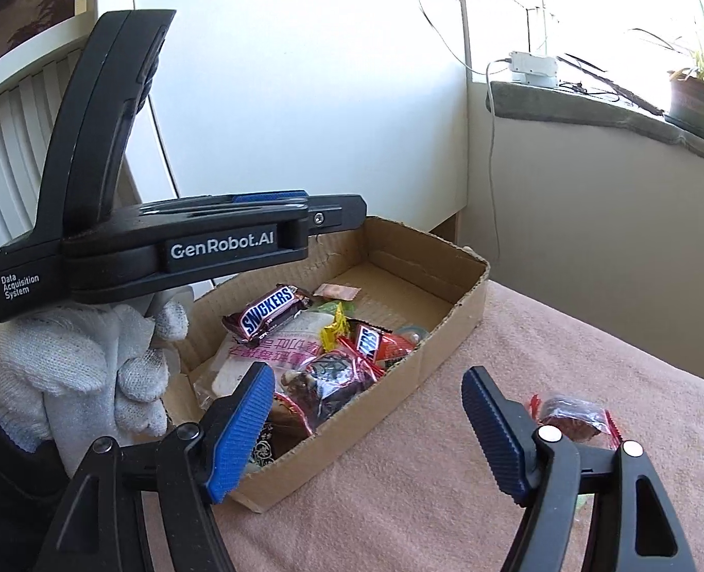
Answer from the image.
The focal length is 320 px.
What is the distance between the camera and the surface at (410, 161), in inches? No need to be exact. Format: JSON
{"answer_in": 21}
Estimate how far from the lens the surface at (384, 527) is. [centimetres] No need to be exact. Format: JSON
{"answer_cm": 15}
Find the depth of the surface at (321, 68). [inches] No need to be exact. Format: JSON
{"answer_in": 13}
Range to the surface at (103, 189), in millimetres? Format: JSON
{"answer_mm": 72}
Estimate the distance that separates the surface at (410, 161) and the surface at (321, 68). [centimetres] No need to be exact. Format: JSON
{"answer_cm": 25}
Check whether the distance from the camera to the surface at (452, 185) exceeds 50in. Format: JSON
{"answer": false}
